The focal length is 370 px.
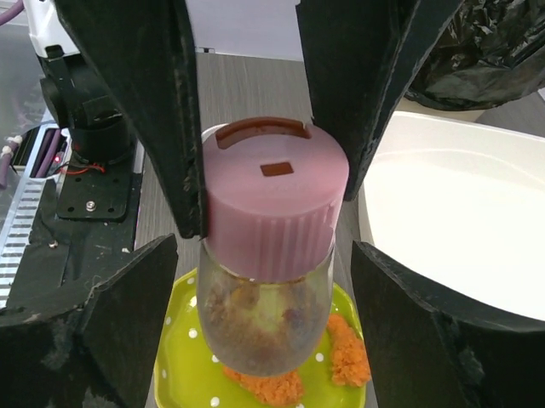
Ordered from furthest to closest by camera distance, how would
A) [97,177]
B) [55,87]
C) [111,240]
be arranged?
[97,177] > [111,240] > [55,87]

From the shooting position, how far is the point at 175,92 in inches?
2.91

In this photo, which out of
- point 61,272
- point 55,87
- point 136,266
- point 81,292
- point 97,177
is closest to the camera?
point 81,292

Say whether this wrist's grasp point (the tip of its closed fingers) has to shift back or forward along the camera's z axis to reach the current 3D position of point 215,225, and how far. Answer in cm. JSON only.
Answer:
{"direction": "back", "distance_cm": 4.0}

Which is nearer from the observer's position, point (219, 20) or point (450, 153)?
point (450, 153)

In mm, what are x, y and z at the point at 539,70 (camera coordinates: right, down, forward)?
(307, -153, 421)

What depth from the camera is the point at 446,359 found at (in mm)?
69

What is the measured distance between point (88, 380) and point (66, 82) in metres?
0.309

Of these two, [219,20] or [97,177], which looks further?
[219,20]

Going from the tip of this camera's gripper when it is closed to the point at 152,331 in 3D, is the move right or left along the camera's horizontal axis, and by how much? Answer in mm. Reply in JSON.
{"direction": "left", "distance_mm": 35}

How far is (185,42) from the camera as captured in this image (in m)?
0.067

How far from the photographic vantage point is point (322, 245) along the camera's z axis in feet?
0.373

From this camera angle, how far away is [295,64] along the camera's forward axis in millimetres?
627

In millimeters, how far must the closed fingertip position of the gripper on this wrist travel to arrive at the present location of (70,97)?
271

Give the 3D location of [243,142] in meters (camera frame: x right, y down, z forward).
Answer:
(-0.009, -0.020, 0.118)

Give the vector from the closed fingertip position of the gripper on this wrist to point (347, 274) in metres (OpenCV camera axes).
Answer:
(0.088, 0.061, 0.259)

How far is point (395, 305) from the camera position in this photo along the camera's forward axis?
0.097 meters

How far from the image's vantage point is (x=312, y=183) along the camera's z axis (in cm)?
10.7

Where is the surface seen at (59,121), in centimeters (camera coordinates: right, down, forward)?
(-20.3, -7.9, 34.6)

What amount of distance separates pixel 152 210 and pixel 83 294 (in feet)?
1.113

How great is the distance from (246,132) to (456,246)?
0.417m

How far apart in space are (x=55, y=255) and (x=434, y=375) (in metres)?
0.375

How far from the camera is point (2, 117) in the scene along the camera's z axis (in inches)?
17.58

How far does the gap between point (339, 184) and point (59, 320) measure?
0.077 meters

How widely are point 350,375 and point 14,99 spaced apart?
51.3 cm

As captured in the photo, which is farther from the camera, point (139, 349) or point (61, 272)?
point (61, 272)

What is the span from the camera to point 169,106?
0.249ft
